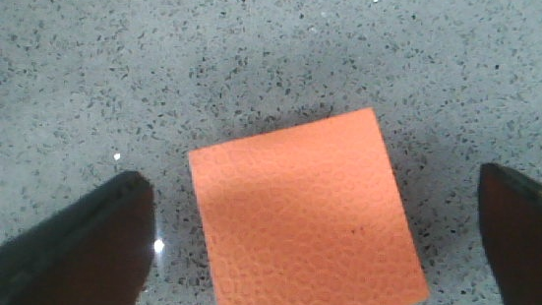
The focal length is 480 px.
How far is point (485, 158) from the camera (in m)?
0.215
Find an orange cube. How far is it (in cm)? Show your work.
Pixel: (311, 249)
Opposite edges: (209, 255), (403, 208)
Size in the image = sqrt((403 - 209)^2 + (255 - 208)^2) = 200 px
True size ≈ 5.8 cm
Distance from the camera = focal length * true size / size in the image = 480 * 5.8 / 200 = 13.9 cm
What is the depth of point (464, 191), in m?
0.210
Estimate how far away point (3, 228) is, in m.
0.190
